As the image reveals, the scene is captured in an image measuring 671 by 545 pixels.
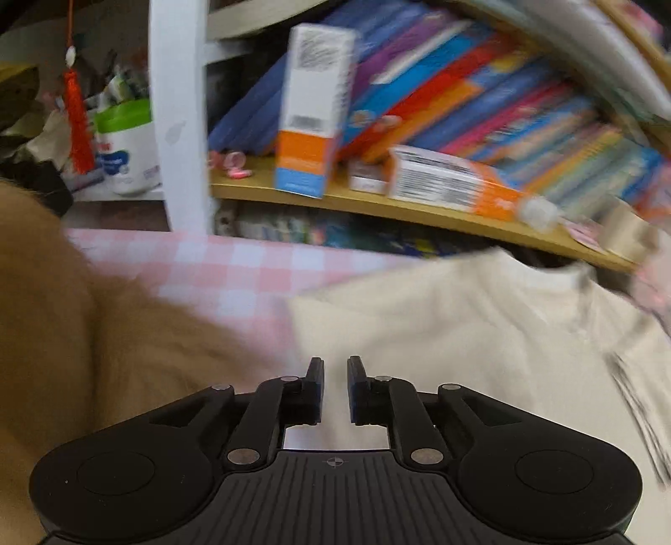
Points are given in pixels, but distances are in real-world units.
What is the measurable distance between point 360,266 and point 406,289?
0.044 meters

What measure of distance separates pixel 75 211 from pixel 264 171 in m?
0.259

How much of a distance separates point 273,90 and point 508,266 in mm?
279

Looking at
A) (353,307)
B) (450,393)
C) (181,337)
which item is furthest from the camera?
(353,307)

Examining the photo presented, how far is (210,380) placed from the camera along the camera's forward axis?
0.158m

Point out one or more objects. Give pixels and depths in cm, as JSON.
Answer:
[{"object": "shirt", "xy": [482, 335], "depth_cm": 23.2}]

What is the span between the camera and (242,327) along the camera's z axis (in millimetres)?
207

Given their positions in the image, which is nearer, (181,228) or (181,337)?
(181,337)

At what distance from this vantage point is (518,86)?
24.9 centimetres

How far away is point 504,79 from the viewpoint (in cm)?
24.6

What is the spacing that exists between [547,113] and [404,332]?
31.6 cm

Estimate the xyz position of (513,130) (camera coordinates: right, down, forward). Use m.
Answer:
(0.205, -0.184, 0.287)

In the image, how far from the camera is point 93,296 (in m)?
0.147

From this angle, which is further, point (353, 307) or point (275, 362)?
point (353, 307)

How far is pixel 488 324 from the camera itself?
242 mm

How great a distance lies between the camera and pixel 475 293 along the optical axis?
0.262 meters

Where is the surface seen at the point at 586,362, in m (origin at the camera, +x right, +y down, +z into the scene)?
(0.236, 0.069, 0.221)

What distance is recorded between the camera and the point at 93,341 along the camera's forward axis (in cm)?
13.0
